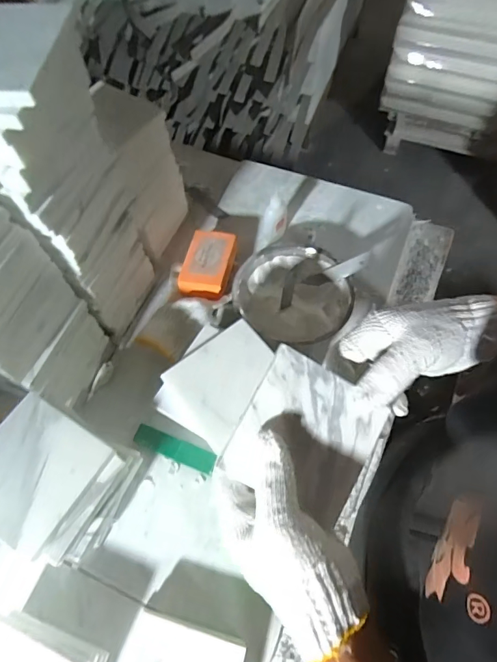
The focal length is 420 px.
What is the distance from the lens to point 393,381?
0.980 feet

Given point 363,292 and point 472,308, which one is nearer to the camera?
point 472,308

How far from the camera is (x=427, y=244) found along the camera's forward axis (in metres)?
0.61

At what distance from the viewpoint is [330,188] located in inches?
25.45

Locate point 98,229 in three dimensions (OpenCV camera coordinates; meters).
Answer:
(-0.148, -0.101, 0.413)

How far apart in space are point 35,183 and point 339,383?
0.27 metres

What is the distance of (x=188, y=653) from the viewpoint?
367mm

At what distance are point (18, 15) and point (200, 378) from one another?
1.006ft

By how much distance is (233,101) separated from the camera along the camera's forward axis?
5.052ft

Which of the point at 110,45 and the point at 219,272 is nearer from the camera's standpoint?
the point at 219,272

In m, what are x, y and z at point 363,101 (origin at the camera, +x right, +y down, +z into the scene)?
(0.556, -1.108, 2.011)

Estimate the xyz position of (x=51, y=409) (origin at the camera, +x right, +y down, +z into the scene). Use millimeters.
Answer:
(-175, 69, 369)

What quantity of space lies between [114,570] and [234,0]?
66.39 inches

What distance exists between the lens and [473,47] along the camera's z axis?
140.9 cm

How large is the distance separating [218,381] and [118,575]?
0.741 ft

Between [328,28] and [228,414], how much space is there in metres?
1.66

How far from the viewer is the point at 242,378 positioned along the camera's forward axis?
405 millimetres

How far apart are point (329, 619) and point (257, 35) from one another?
169.3cm

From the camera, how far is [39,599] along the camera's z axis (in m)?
0.41

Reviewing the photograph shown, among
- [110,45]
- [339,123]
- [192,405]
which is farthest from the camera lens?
[339,123]

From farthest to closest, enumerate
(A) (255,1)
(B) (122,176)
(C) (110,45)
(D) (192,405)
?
(C) (110,45), (A) (255,1), (B) (122,176), (D) (192,405)

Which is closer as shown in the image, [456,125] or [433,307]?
[433,307]

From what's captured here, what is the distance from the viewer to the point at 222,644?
0.37 meters
